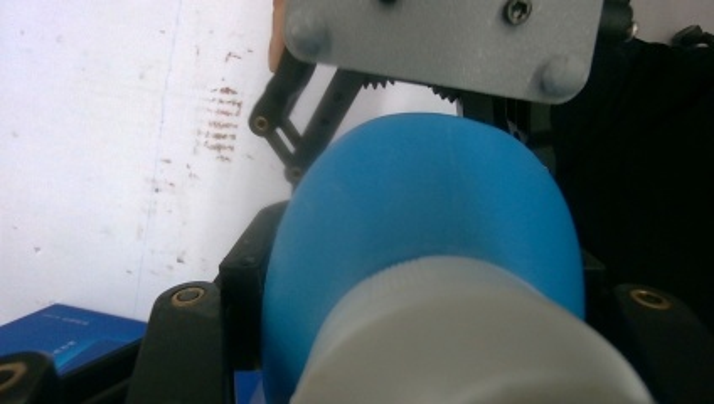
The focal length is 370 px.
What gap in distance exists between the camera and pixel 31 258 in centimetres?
38.9

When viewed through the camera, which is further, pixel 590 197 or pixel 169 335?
pixel 590 197

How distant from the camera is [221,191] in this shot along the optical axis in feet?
1.220

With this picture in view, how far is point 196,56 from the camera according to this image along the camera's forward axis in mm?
357

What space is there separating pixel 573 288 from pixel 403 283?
0.046 m

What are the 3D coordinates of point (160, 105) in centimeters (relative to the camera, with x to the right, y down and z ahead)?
(-19.7, -9.7, 36.4)

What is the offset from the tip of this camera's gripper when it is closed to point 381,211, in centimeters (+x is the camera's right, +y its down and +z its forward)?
(-0.4, -0.5, -3.3)

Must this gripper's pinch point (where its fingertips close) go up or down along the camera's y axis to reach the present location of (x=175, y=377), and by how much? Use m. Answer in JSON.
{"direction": "down", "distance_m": 0.022}

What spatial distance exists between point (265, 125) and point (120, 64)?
0.321m

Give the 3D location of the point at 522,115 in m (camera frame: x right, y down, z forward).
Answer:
(0.057, -0.030, 0.124)

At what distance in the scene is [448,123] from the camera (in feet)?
0.296

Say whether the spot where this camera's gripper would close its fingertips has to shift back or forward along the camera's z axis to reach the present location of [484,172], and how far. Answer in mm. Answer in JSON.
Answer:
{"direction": "back", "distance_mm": 29}

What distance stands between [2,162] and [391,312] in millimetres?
496

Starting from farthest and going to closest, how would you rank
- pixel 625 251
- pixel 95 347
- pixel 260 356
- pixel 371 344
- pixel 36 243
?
pixel 36 243 > pixel 625 251 > pixel 95 347 > pixel 260 356 > pixel 371 344

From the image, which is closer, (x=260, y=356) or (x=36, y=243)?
(x=260, y=356)

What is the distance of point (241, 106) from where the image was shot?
361 millimetres

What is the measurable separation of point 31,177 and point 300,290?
17.47 inches

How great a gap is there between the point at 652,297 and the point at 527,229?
0.031 meters

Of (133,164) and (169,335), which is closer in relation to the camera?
(169,335)

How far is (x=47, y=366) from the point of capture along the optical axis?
0.064m

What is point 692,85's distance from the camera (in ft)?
1.145

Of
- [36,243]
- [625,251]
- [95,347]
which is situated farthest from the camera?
[36,243]

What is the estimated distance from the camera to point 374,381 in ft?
0.165

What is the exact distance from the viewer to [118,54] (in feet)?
1.180

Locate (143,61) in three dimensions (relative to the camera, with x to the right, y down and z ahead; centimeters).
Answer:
(-21.1, -14.0, 35.9)

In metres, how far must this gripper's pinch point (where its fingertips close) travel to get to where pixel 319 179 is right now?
0.033

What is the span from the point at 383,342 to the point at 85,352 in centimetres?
38.0
